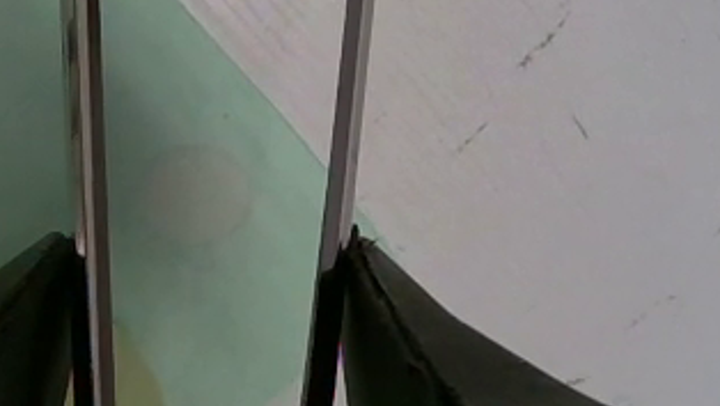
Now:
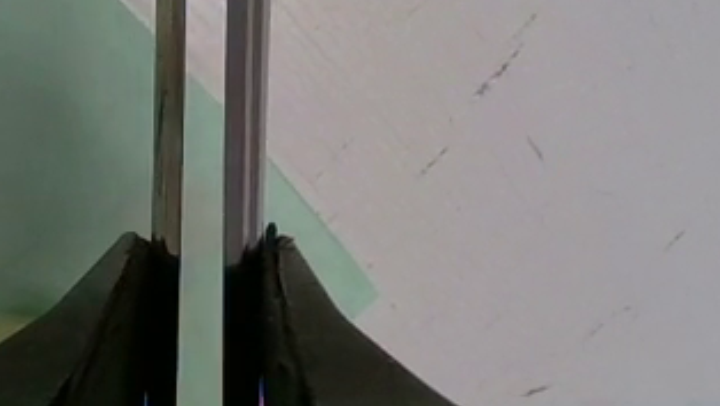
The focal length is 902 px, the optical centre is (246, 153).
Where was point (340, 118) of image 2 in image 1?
[372, 89]
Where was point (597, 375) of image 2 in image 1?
[637, 366]
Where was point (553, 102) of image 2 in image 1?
[600, 75]
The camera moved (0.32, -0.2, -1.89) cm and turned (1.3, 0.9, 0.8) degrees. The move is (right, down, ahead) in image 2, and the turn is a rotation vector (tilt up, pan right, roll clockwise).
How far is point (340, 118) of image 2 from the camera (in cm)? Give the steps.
In image 1: (372, 89)
Lens distortion: small
Without the rotation = (372, 89) rotated by (-1.3, -0.9, -0.8) degrees = (357, 108)
Parallax in x = 357 − 340 = 17 px
Pixels from centre = 357 − 246 = 111 px
Depth = (focal length × move right − pixels from centre × move ahead) ÷ parallax = (902 × 0.32 − 111 × (-1.89)) ÷ 17 = (288.64 − (-209.79)) ÷ 17 = 498.43 ÷ 17 = 29.3 cm
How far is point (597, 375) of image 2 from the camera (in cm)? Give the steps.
In image 1: (637, 366)
Lens distortion: small
Without the rotation = (637, 366) rotated by (-1.3, -0.9, -0.8) degrees = (625, 381)
Parallax in x = 625 − 597 = 28 px
Pixels from centre = 625 − 246 = 379 px
Depth = (focal length × move right − pixels from centre × move ahead) ÷ parallax = (902 × 0.32 − 379 × (-1.89)) ÷ 28 = (288.64 − (-716.31)) ÷ 28 = 1004.95 ÷ 28 = 35.9 cm
